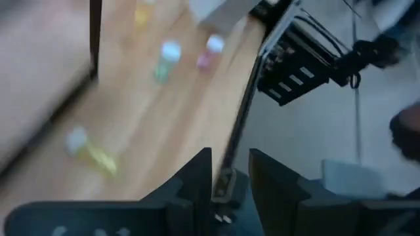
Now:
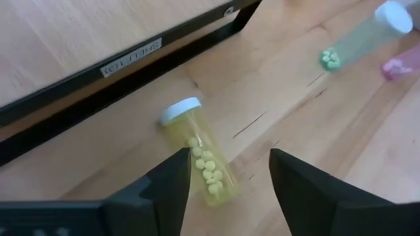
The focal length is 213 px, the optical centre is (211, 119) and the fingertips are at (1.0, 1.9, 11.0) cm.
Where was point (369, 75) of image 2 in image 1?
[189, 71]
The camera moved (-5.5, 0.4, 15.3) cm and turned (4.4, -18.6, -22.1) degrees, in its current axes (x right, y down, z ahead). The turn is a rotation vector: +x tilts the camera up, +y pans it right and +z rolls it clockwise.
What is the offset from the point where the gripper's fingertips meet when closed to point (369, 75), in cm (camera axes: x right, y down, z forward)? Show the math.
In image 1: (189, 71)
Lens distortion: small
With the camera's turn undone = (189, 71) rotated by (-4.4, 18.6, 22.1) degrees = (274, 95)
Parallax in x = 274 - 369 = -95 px
Pixels from centre = 274 - 211 = 63 px
Depth = (focal length × move right - pixels from centre × move ahead) / parallax = (213 × (-5.5) - 63 × 15.3) / (-95) = (-1171.5 - 963.9) / (-95) = -2135.4 / (-95) = 22.5 cm
Right of the camera ≈ 16.9 cm
Down from the camera ≈ -4.8 cm
Offset = (right, down, depth) - fingertips = (16.9, -4.8, 22.5) - (1.0, 1.9, 11.0) = (15.9, -6.7, 11.5) cm
Between the fingers? no
